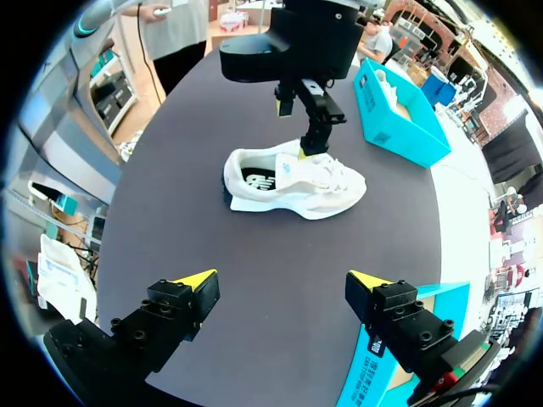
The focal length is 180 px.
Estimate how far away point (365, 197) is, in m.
0.404
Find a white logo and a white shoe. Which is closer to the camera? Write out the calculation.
White logo: at (257, 181), depth ~ 32.5 cm
White shoe: at (316, 186), depth ~ 29.0 cm
Comparison: 29.0 < 32.5
Answer: white shoe
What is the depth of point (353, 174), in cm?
34.3
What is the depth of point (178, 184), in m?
0.339
